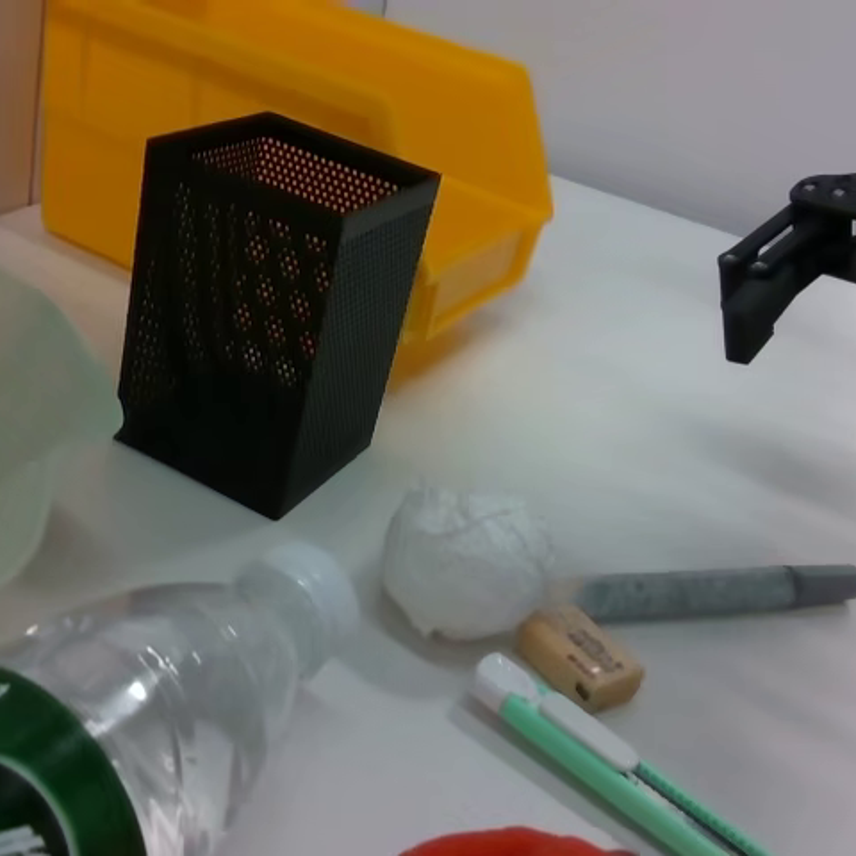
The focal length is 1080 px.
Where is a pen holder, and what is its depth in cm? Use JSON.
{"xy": [273, 312], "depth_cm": 33.3}
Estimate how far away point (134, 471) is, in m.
0.372
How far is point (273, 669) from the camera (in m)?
0.245
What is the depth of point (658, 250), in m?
0.712
